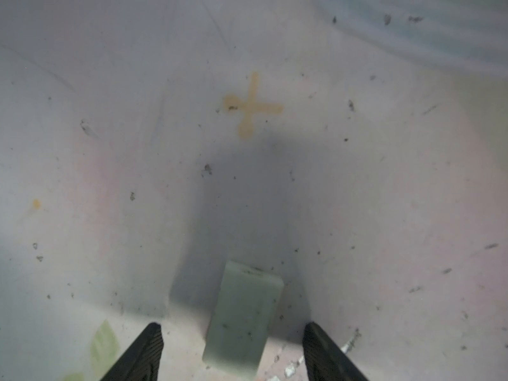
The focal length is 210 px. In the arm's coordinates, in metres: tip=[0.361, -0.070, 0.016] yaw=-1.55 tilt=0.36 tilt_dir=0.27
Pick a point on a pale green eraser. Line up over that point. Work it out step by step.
Pale green eraser: pixel (242, 316)
Spot straight below the gripper: (231, 320)
Offset right in the image ≈ 0.005 m
Offset up in the image ≈ 0.005 m
Image right, in the arm's axes = (cos(yaw), sin(yaw)) = (cos(-1.55), sin(-1.55)) = (0.021, -1.000)
Image up, in the arm's axes = (-sin(yaw), cos(yaw)) = (1.000, 0.021)
Move = offset right · image right + offset up · image up = 0.005 · (0.021, -1.000) + 0.005 · (1.000, 0.021) = (0.005, -0.005) m
Goal = tip + move = (0.361, -0.070) + (0.005, -0.005) = (0.366, -0.075) m
Length of the move = √(0.005² + (-0.005)²) = 0.007 m
Already lined up (within 0.02 m)? 0.007 < 0.02, so yes
